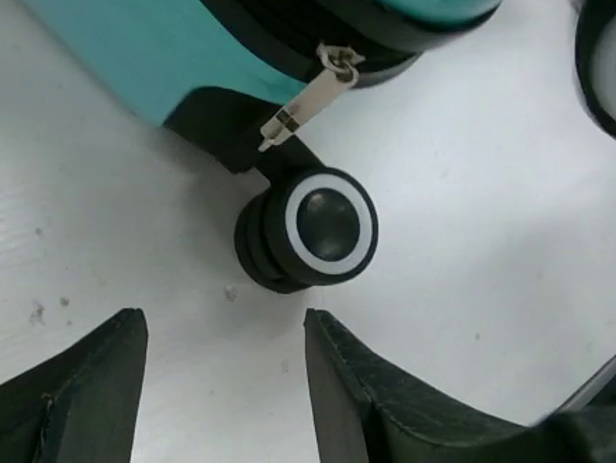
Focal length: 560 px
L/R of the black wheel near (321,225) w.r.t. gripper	right
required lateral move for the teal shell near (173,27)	left
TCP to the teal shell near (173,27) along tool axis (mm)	113
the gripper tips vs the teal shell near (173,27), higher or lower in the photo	lower
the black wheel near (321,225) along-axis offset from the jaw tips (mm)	89
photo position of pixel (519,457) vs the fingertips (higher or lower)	lower
